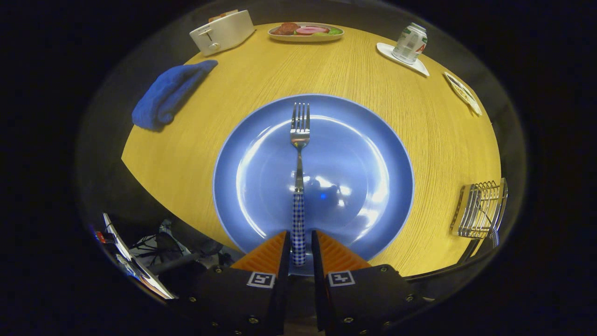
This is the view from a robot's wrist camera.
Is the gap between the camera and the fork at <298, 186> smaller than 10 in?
Yes.

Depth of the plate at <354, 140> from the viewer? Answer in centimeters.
I'd say 13.8 cm.

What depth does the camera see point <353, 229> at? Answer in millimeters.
I'd say 124 mm.

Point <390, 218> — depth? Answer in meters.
It's 0.117 m away.

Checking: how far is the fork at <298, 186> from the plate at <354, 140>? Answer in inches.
It comes to 2.9 in.

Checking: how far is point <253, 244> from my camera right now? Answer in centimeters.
11.6 cm, roughly.

